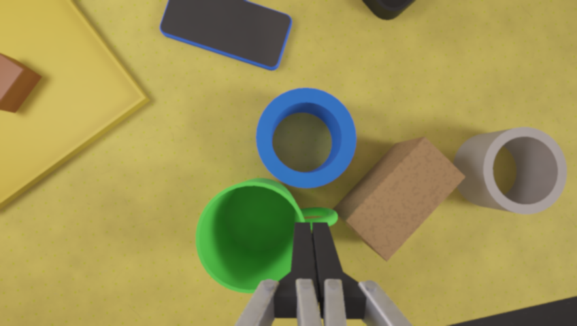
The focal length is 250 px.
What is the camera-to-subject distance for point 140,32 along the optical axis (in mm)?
308

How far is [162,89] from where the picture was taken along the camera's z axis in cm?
30.7

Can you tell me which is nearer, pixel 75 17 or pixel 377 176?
pixel 377 176

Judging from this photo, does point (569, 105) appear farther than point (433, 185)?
Yes

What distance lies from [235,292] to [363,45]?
0.35 m

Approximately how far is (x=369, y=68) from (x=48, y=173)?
0.41 meters

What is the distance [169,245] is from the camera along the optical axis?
0.992 ft

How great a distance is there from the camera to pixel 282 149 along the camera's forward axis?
0.31 metres

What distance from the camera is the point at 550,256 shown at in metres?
0.33

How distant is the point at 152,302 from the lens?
0.30 meters

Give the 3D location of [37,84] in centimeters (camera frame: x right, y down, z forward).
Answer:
(-30.1, -9.4, 29.7)

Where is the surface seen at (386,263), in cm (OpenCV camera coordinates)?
(12.4, 12.7, 31.4)

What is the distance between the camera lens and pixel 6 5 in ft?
0.98

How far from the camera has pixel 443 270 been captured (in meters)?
0.32

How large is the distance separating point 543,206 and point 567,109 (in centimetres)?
15.9

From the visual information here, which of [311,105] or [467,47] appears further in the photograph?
[467,47]

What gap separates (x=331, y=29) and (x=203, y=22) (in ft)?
0.53
